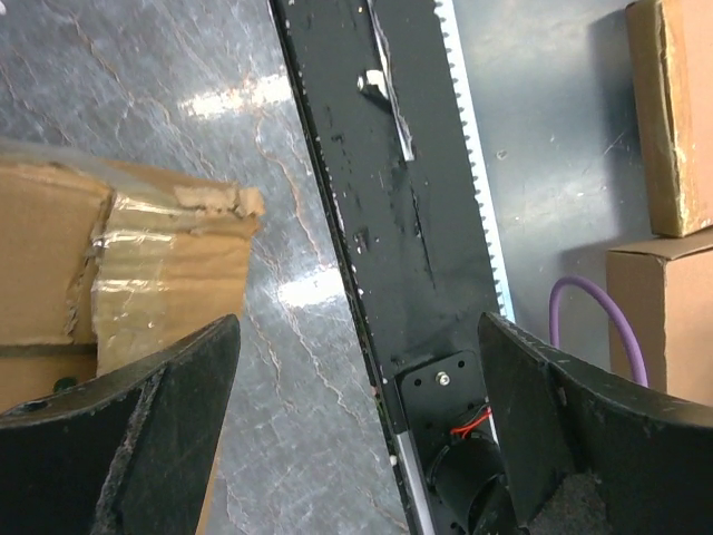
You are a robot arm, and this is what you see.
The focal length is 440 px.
Q: Compute the norm of the vector from the surface at (119,290) to the surface at (195,18). (Unit: centimetres) Round it. Spell it out.
A: twenty-one centimetres
Q: Depth of the surface at (394,430) from the viewer in centimetres? Round it. Spell it out.
A: thirty-six centimetres
Q: depth of the surface at (155,49)
(Unit: centimetres) Round it. Spell it out.
A: twenty-seven centimetres
Q: Who is nearer to the camera, the surface at (195,18) or the surface at (207,242)?
A: the surface at (207,242)
Q: Relative to the camera, is the surface at (119,290) farther off than the surface at (597,60)? (Y/N)
A: N
